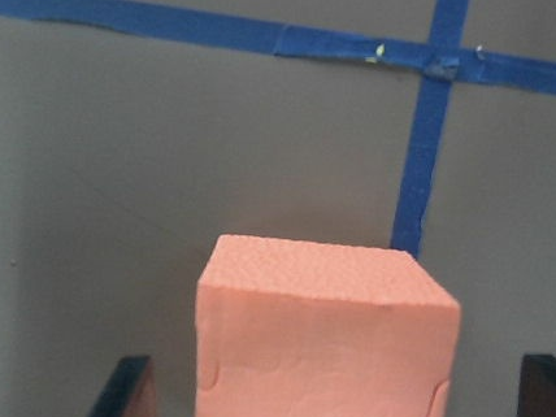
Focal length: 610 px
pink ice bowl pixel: No pink ice bowl in this image
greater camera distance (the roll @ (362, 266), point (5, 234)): Roll not found
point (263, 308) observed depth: 5.1 inches
